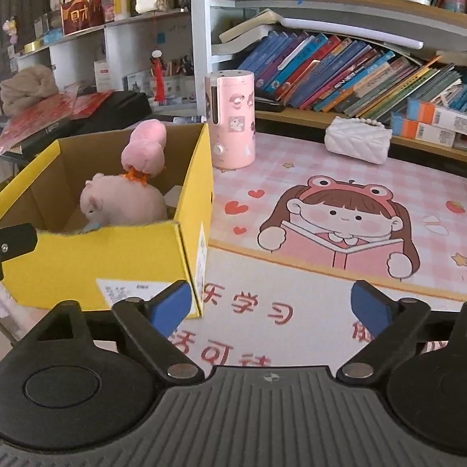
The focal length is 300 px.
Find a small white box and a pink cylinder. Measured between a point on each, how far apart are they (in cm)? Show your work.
Small white box: at (427, 133), depth ~ 54.2 cm
Pink cylinder: at (228, 89), depth ~ 42.5 cm
Difference across the image ~ 39.2 cm
Depth difference = 54.2 - 42.5 = 11.7 cm
Total distance = sqrt(difference across the image**2 + depth difference**2) = sqrt(39.2**2 + 11.7**2) = 40.9 cm
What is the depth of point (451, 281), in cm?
30.1
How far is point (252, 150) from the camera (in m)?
0.51
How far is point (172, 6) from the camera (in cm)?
61.0
